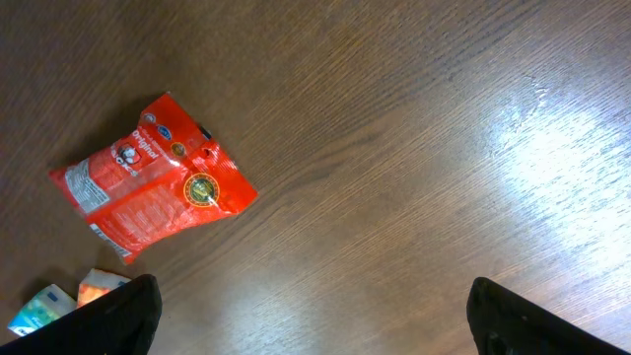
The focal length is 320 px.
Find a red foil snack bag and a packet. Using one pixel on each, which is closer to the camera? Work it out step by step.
Red foil snack bag: at (161, 183), depth ≈ 25.5 cm
Packet: at (51, 305), depth ≈ 34.9 cm
Compare the depths: 25.5 < 34.9
Closer: red foil snack bag
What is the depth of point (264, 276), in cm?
32.8
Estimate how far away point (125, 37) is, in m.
0.248
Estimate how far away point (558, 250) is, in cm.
28.4
